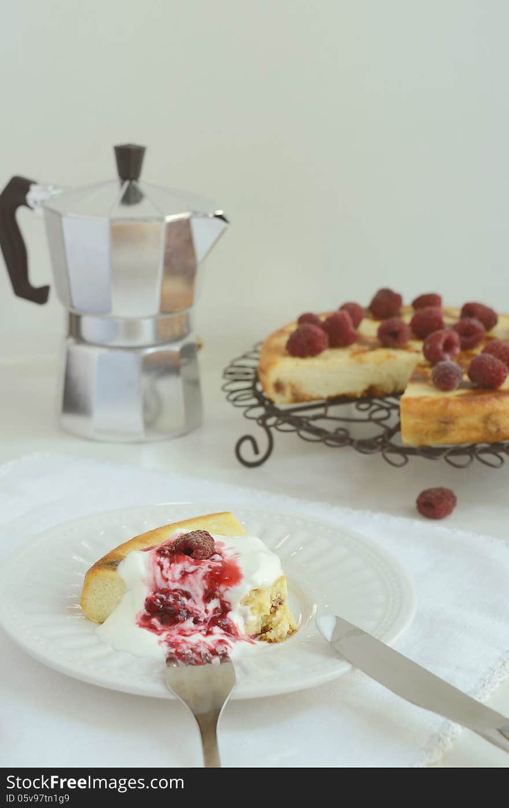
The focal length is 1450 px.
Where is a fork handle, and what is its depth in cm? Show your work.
Location: (210, 738)
Edges: (207, 712), (212, 767)
Apparent size = √((212 - 207)² + (767 - 712)²) = 55 px
Real size ≈ 2.0 cm
Distance from the camera = focal length · real size / apparent size = 1450 · 2.0 / 55 = 52.7 cm
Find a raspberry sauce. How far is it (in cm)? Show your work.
Location: (192, 602)
Edges: (172, 537), (200, 663)
Apparent size = √((200 - 172)² + (663 - 537)²) = 129 px
Real size ≈ 5.4 cm
Distance from the camera = focal length · real size / apparent size = 1450 · 5.4 / 129 = 60.7 cm
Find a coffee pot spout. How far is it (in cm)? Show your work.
Location: (207, 232)
Edges: (196, 261), (216, 211)
Apparent size = √((216 - 196)² + (261 - 211)²) = 54 px
Real size ≈ 3.4 cm
Distance from the camera = focal length · real size / apparent size = 1450 · 3.4 / 54 = 91.3 cm
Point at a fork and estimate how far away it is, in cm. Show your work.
Location: (203, 696)
Edges: (190, 651), (217, 767)
Apparent size = √((217 - 190)² + (767 - 651)²) = 119 px
Real size ≈ 4.6 cm
Distance from the camera = focal length · real size / apparent size = 1450 · 4.6 / 119 = 56.1 cm
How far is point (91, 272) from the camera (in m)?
0.905
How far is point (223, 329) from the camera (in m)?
1.261
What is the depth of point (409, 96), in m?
1.165
